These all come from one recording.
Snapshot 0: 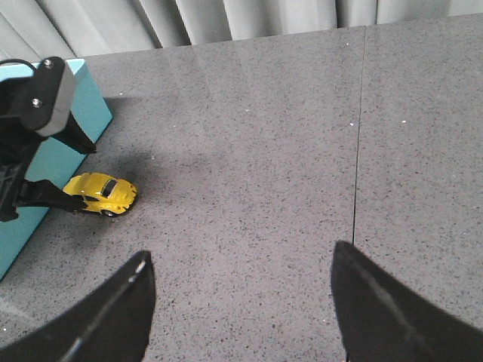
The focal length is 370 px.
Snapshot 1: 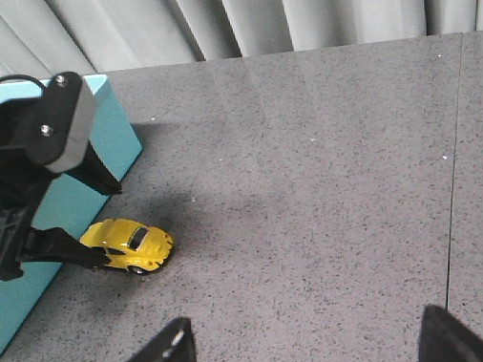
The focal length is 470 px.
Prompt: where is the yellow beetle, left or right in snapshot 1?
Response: left

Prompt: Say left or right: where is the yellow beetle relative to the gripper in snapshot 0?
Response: left

